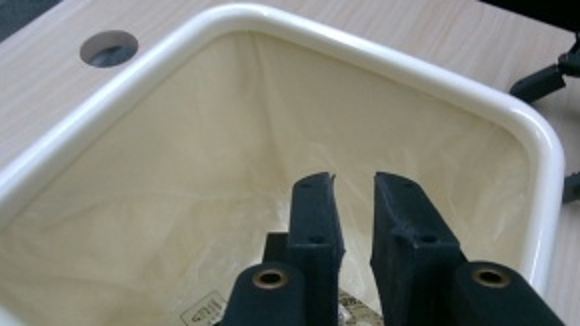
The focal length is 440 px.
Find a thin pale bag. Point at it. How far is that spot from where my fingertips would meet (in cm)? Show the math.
Where the fingertips would meet: at (356, 211), depth ≈ 11.4 cm
Thin pale bag: at (197, 173), depth ≈ 21.8 cm
Forward = object depth - fingertip depth = 21.8 - 11.4 = 10.4 cm
Right of the fingertips ≈ -7.1 cm
Down from the fingertips ≈ -1.2 cm
Distance = sqrt(forward^2 + right^2 + down^2) = sqrt(10.4^2 + (-7.1)^2 + (-1.2)^2) = 12.6 cm
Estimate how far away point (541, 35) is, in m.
0.427
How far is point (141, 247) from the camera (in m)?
0.203
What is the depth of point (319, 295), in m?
0.078
